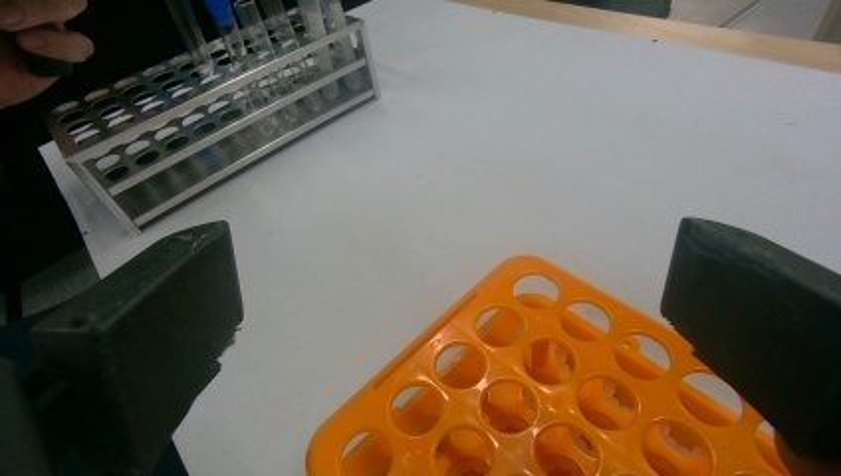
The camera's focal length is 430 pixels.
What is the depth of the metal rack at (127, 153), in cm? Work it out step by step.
Real span ≈ 23.9 cm
Opposite edges: (82, 178), (362, 25)
Span in the image = √((362 - 82)² + (178 - 25)²) = 319 px
Depth = focal length × real span / span in the image = 430 × 23.9 / 319 = 32.2 cm
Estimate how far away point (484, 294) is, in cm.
17.8
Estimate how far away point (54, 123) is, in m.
0.314
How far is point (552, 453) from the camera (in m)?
0.135
